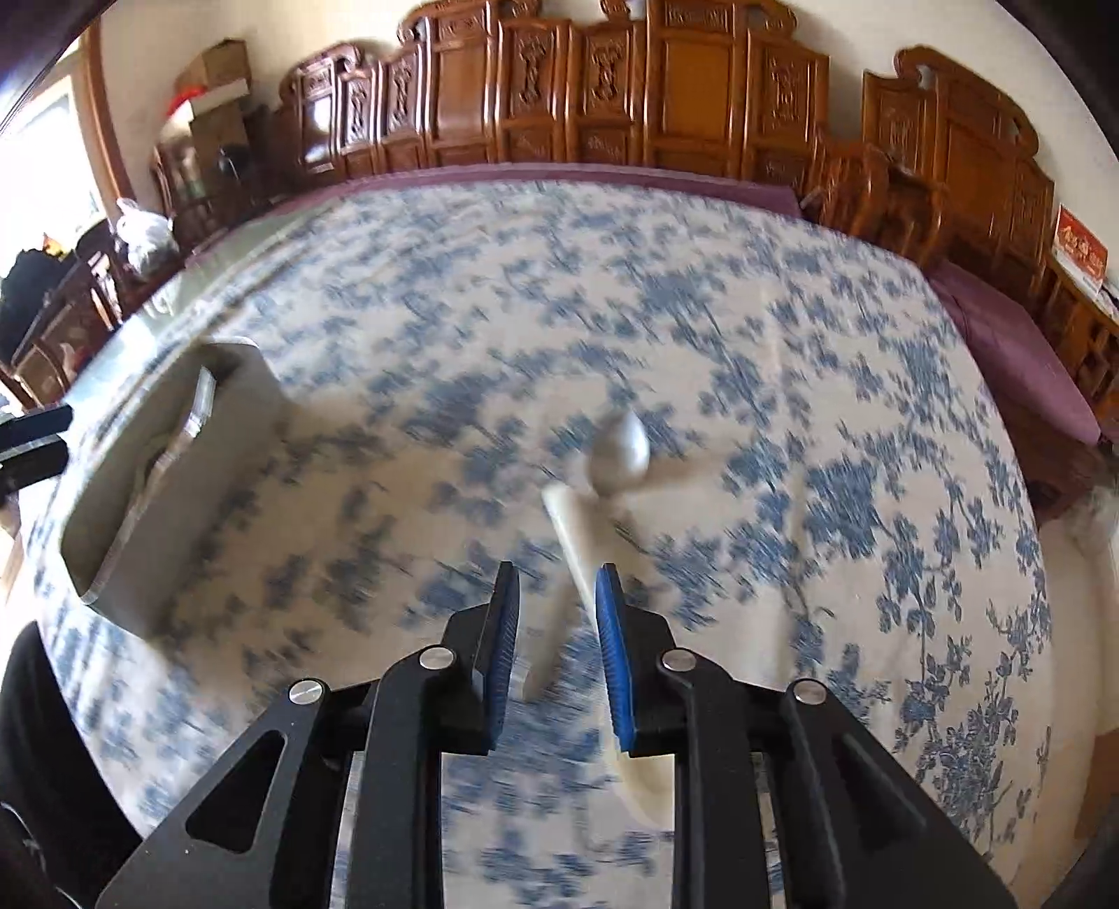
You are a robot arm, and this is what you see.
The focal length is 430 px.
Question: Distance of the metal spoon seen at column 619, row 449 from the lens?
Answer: The camera is 22.1 centimeters from the metal spoon seen at column 619, row 449.

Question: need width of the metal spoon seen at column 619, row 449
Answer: The metal spoon seen at column 619, row 449: about 3.6 centimeters.

